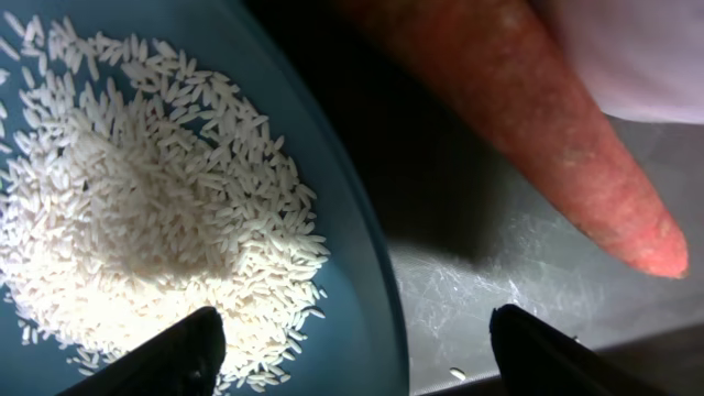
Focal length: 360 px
For the rice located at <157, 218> to reach the carrot, which depth direction relative to the camera is needed: farther or closer?
Closer.

To avoid the carrot, does the gripper need to move down or up in the image?
Down.

To get to the rice in this view, which way must the blue bowl located at <353, 361> slide, left or right?
Left.

